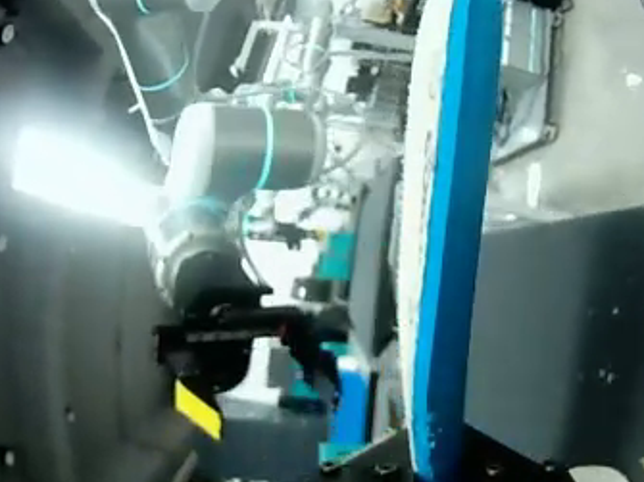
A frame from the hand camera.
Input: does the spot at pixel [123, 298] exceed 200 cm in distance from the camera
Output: Yes
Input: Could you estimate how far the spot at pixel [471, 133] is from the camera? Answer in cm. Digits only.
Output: 6.4
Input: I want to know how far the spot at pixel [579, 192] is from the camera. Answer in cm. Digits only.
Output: 132.7
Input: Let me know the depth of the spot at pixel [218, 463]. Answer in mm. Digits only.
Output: 1776
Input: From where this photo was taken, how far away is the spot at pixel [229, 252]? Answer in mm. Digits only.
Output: 394
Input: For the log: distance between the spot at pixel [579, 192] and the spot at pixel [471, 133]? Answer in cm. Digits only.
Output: 158.7
